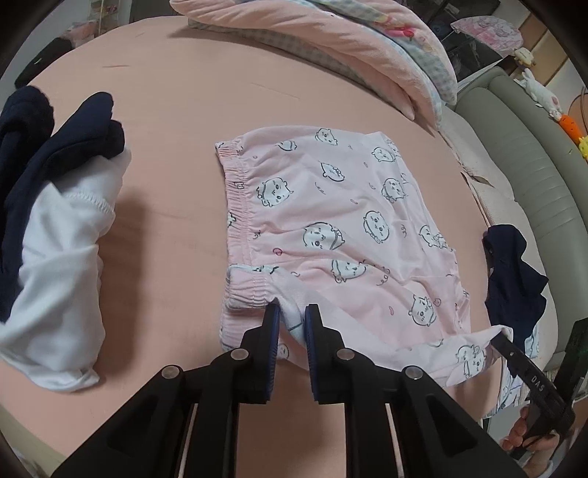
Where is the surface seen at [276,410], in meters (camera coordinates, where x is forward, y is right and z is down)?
(0.140, -0.011, 0.122)

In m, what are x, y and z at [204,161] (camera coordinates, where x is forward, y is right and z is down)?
(0.216, -0.092, -0.095)

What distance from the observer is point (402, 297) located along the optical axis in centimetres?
20.7

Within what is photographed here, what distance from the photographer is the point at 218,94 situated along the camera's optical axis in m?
0.282

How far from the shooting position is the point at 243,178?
0.210 m

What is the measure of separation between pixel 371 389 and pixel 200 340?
131 mm

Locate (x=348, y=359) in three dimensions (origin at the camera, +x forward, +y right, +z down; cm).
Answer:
(6.8, 1.9, 3.6)

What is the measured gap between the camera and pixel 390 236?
259mm

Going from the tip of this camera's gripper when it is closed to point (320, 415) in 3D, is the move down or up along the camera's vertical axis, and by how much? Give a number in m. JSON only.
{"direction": "down", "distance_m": 0.099}

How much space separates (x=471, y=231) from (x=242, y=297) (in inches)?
19.63

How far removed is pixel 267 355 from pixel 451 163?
751 millimetres

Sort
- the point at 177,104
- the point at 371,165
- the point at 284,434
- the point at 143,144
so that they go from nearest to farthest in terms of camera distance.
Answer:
the point at 284,434, the point at 143,144, the point at 177,104, the point at 371,165

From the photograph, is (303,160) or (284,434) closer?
(284,434)

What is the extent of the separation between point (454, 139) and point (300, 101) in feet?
2.338

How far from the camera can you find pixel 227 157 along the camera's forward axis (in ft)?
0.696

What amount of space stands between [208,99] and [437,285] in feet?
1.329

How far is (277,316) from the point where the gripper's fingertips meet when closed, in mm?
25

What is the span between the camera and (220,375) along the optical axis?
0.060m

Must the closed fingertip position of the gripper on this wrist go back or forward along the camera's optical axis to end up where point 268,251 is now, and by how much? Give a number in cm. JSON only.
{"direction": "forward", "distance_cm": 5.6}

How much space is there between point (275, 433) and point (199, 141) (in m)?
0.300

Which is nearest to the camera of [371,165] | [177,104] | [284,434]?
[284,434]

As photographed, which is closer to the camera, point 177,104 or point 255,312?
point 255,312

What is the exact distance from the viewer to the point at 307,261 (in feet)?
0.640

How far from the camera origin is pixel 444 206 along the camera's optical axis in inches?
14.37

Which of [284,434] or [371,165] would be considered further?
[371,165]

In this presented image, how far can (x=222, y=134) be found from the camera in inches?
9.57

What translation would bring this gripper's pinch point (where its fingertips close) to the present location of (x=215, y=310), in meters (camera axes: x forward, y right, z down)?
(0.029, -0.057, 0.011)
